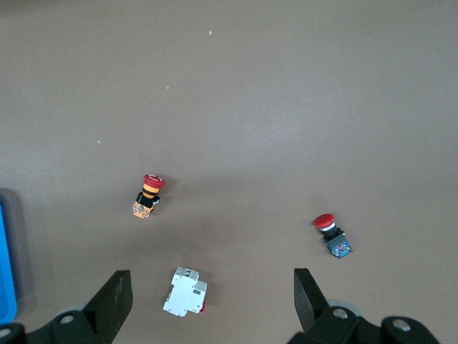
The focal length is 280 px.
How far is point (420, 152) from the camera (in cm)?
51.5
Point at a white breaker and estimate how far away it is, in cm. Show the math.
Location: (184, 291)
Opposite edges: (180, 316), (195, 271)
Size in the image = √((195 - 180)² + (316 - 271)²) = 47 px
Actual size ≈ 8.4 cm
Depth = focal length · actual size / size in the image = 280 · 8.4 / 47 = 50.0 cm
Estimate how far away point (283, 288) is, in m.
0.540
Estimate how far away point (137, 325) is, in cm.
55.4
